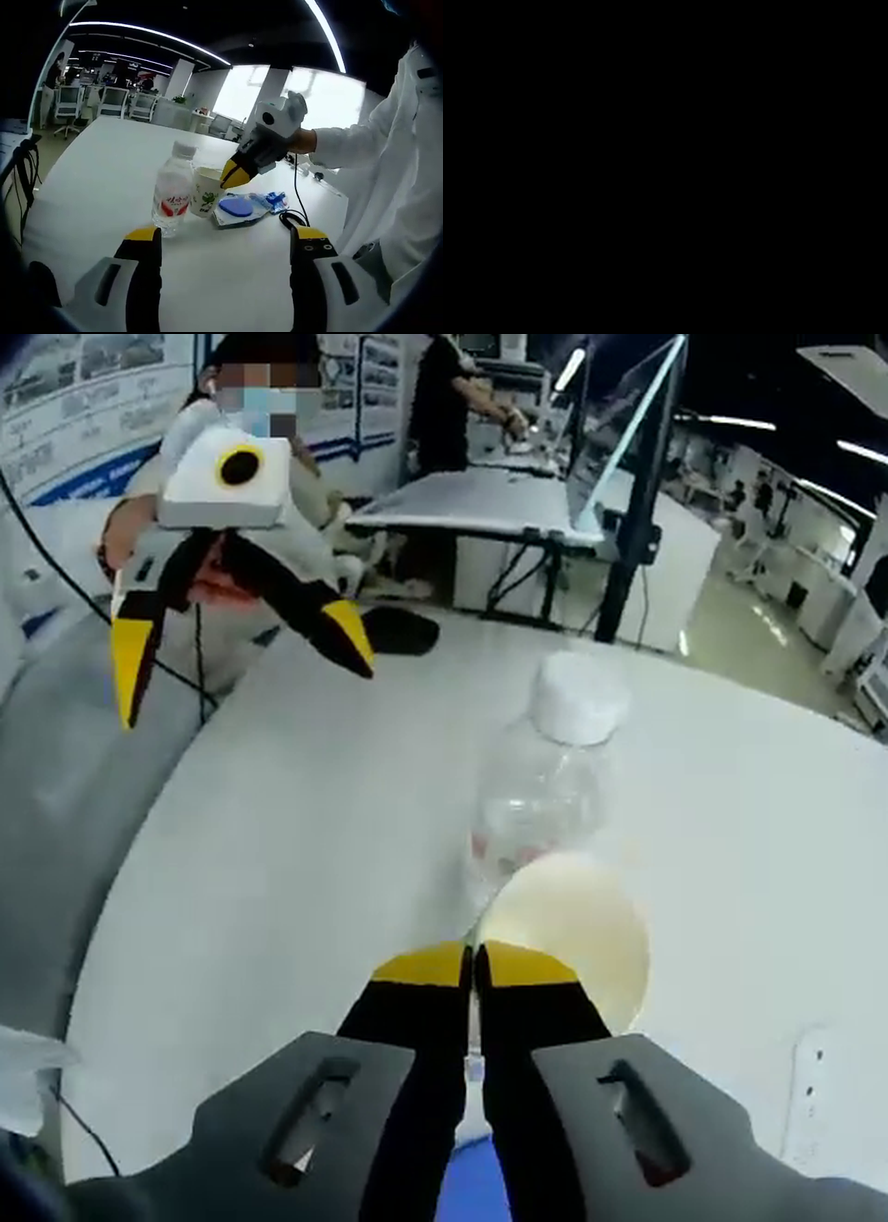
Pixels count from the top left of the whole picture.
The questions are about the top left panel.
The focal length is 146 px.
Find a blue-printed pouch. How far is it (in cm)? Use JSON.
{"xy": [239, 208], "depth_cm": 39.7}
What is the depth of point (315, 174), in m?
1.559
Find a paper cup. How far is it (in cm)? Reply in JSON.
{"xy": [205, 192], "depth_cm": 24.3}
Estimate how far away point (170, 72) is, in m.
5.256
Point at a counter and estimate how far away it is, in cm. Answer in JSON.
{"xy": [104, 166], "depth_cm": 31.4}
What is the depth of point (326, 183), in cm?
149.4
